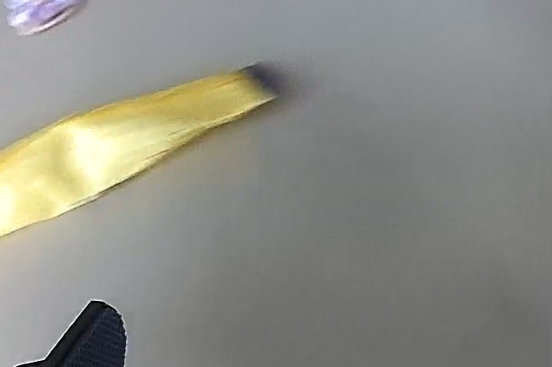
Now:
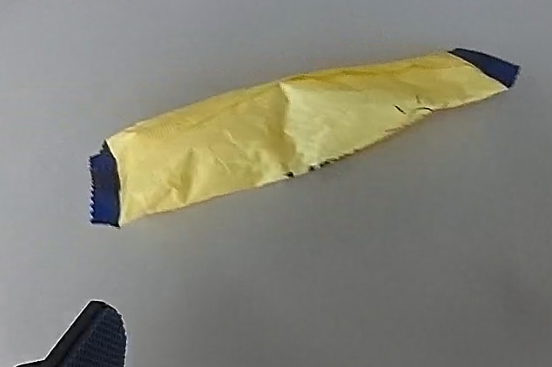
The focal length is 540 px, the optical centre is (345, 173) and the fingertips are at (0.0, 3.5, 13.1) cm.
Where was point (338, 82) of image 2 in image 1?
[118, 114]
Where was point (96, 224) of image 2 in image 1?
out of view
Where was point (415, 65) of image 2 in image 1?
[185, 89]
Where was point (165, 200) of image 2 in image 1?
out of view
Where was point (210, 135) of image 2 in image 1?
[8, 175]
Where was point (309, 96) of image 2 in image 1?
[91, 131]
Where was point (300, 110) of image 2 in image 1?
[83, 144]
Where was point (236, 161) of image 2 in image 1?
[31, 195]
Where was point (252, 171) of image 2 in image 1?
[46, 203]
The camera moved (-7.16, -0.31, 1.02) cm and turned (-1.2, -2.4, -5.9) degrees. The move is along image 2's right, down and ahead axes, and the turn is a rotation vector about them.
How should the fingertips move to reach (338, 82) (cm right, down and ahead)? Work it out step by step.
In image 1: (118, 114)
Lens distortion: too large to triangulate
Depth by eye ≈ 17.8 cm
Right of the camera = (x - centre x) * depth / focal length = (338 - 345) * 17.8 / 540 = -0.2 cm
Down from the camera = (y - centre y) * depth / focal length = (82 - 173) * 17.8 / 540 = -3.0 cm
From the fingertips = (right, down, depth) - fingertips = (-0.2, -3.0, 17.8) - (0.0, 3.5, 13.1) = (-0.2, -6.5, 4.7) cm
Is that point where the fingertips would close? no
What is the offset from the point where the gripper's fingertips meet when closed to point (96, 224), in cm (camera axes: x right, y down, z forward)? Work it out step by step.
In image 1: out of view, so can't triangulate
Depth by eye ≈ 16.1 cm
Right of the camera ≈ -8.1 cm
Down from the camera ≈ 1.7 cm
From the fingertips = (right, down, depth) - fingertips = (-8.1, 1.7, 16.1) - (0.0, 3.5, 13.1) = (-8.1, -1.8, 3.0) cm
Is that point where the fingertips would close? no
